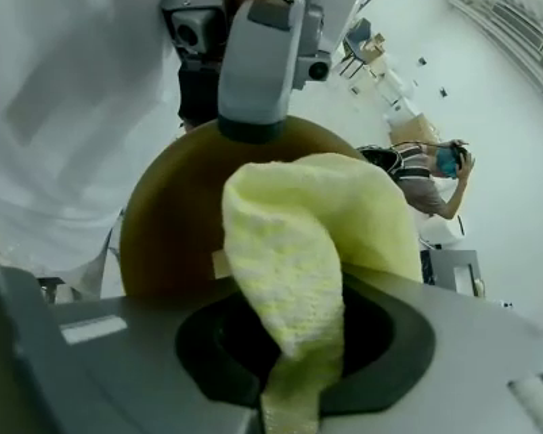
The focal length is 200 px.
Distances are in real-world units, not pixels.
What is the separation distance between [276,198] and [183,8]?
150mm

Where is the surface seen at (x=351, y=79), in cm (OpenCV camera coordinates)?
(131.8, -233.2, 275.1)

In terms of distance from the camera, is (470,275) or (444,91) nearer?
(470,275)

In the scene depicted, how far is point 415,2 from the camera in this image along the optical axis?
6.543 feet

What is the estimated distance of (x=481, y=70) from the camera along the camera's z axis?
170.3cm

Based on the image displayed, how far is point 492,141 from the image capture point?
180.2 cm

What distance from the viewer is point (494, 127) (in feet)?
5.670

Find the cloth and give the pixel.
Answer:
(305, 254)

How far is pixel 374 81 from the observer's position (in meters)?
3.030

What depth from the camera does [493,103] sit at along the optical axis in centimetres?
166.4

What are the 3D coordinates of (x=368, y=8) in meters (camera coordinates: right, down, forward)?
(1.859, -4.220, 2.439)

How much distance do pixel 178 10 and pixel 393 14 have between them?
5.288m

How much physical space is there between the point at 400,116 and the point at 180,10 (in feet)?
12.084

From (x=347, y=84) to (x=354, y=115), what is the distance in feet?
2.324

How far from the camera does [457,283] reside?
0.808 metres

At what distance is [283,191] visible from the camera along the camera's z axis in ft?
0.260

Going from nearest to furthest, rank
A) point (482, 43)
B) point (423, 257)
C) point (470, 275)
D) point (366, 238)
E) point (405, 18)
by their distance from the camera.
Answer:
point (366, 238)
point (423, 257)
point (470, 275)
point (482, 43)
point (405, 18)
